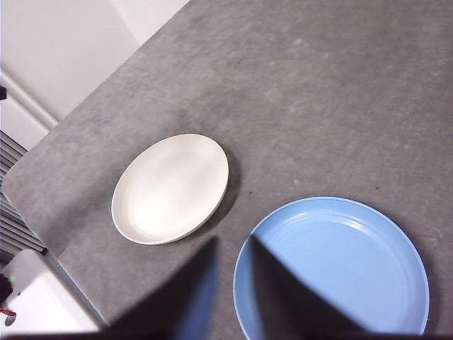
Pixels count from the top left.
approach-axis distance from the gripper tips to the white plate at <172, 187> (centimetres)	36.6
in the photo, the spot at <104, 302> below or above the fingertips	below
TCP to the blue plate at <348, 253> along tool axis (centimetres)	20.1
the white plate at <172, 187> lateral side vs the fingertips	left
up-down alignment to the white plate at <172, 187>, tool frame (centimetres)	down: 14.2
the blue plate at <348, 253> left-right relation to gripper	right
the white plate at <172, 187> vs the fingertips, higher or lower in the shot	higher
